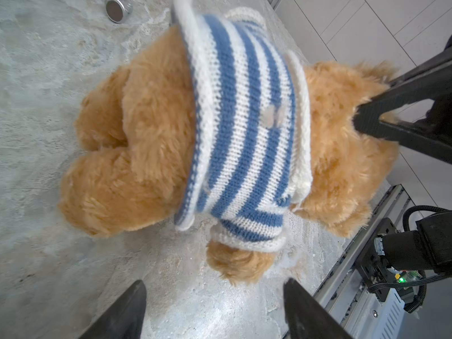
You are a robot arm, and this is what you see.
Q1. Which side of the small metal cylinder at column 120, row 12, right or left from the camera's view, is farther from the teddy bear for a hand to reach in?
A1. left

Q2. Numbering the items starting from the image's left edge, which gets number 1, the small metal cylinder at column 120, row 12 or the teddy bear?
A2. the small metal cylinder

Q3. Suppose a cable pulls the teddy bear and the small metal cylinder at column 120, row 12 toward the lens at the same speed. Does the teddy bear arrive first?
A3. yes

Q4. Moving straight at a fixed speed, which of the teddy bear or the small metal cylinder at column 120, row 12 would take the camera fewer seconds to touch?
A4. the teddy bear

